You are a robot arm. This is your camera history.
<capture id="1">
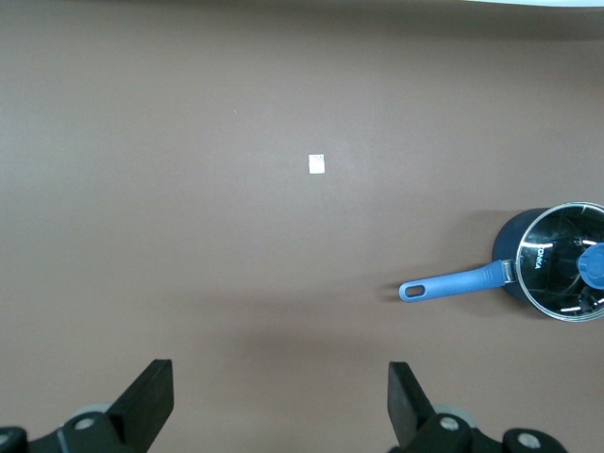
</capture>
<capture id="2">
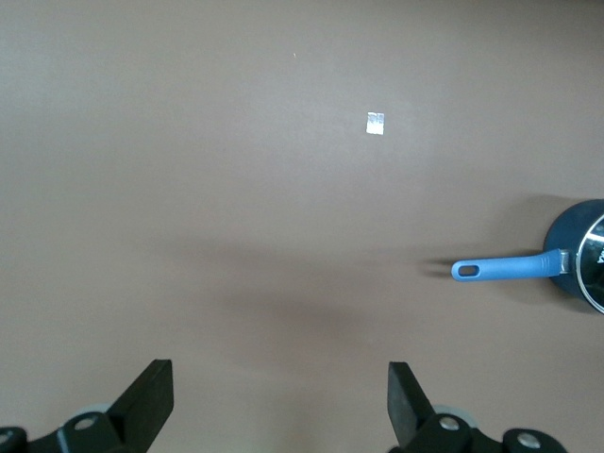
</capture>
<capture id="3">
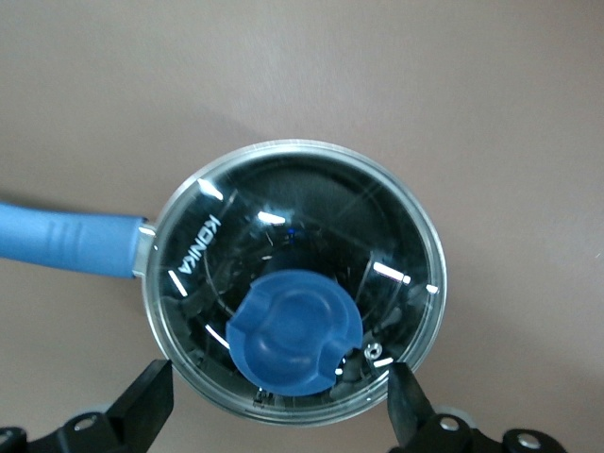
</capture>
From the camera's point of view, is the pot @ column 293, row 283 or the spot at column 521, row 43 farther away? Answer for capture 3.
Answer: The spot at column 521, row 43
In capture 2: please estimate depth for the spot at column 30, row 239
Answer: 0.602 metres
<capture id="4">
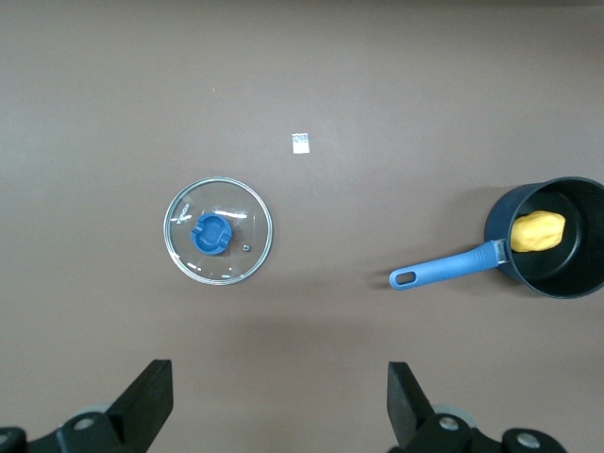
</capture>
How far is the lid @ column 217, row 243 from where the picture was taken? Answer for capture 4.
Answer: 0.540 metres
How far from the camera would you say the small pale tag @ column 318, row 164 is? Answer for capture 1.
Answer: 0.603 metres
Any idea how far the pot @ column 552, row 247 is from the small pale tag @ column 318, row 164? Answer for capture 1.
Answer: 0.368 metres
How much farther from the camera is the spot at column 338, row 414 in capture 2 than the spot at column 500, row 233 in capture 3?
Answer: 0.337 metres
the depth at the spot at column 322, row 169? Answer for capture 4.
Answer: 0.576 metres
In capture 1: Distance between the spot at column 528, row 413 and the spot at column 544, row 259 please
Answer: 0.283 metres
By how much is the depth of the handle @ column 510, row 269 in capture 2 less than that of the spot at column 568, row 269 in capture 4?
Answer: 0.079 metres
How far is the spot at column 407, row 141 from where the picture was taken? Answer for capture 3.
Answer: 0.276 metres
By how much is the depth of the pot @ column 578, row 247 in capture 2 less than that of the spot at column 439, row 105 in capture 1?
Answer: 0.104 metres
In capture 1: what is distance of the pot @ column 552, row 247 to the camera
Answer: 0.521 metres
